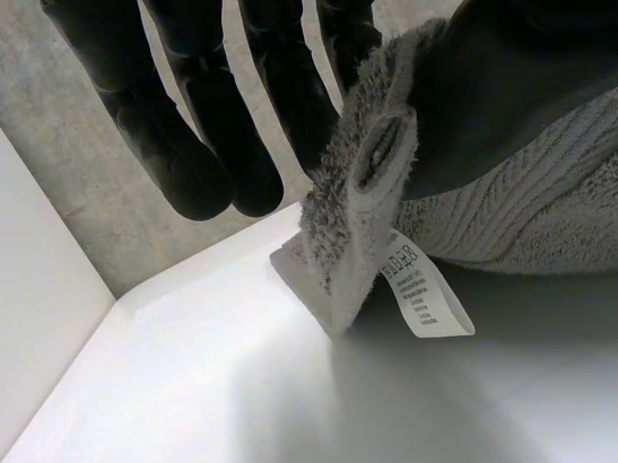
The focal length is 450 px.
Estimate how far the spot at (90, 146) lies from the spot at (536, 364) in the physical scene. roughly 628 mm
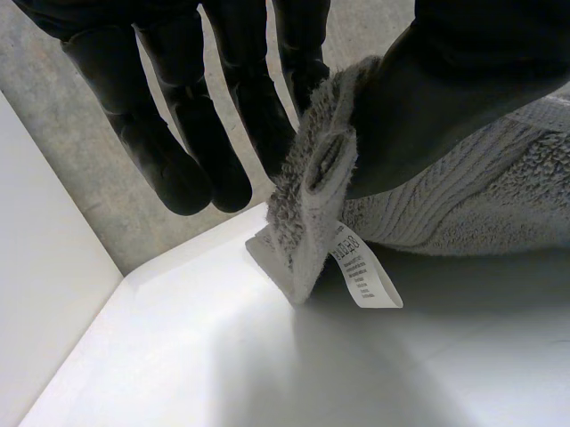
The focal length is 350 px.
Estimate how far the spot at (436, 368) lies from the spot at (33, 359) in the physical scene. roughly 389 mm
